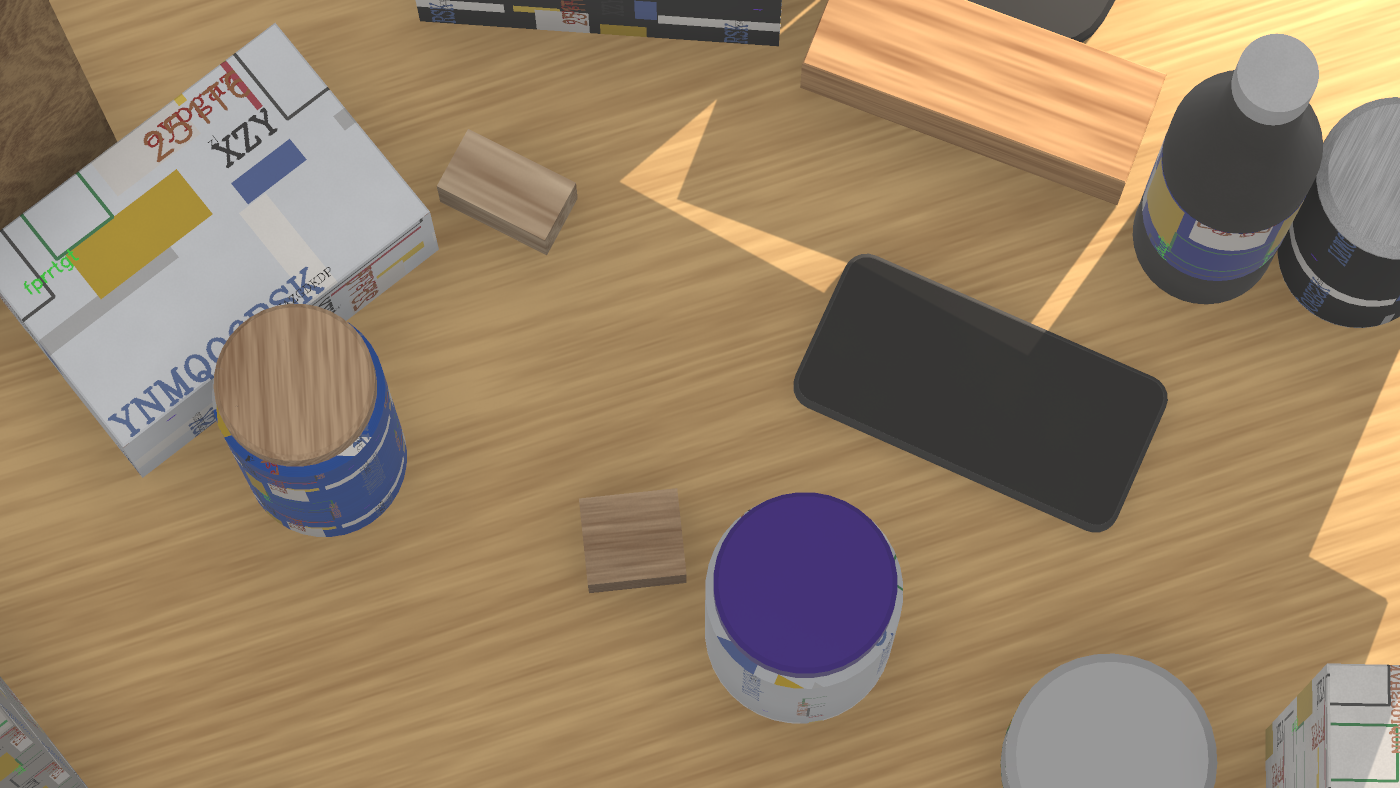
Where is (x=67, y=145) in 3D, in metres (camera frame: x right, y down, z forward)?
(-0.258, -0.101, 1.713)

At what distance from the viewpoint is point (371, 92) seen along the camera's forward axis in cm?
177.6

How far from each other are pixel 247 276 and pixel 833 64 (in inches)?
10.18

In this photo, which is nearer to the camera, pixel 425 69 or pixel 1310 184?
pixel 1310 184

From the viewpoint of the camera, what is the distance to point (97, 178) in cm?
170.3

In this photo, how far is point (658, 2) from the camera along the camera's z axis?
1.733 meters

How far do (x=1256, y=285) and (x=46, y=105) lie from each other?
0.506 metres

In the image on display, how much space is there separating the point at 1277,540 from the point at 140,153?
0.493 meters

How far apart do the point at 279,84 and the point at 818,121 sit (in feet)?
0.755

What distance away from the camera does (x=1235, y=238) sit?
165.1cm

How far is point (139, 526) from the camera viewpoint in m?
1.735

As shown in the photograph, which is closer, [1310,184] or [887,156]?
[1310,184]

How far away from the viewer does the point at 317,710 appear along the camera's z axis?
5.637 feet

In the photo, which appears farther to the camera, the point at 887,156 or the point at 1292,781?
the point at 887,156

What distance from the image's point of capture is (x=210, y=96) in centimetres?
171.1

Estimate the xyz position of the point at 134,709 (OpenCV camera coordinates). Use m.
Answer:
(-0.231, 0.129, 1.718)

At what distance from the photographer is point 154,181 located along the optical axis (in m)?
1.703
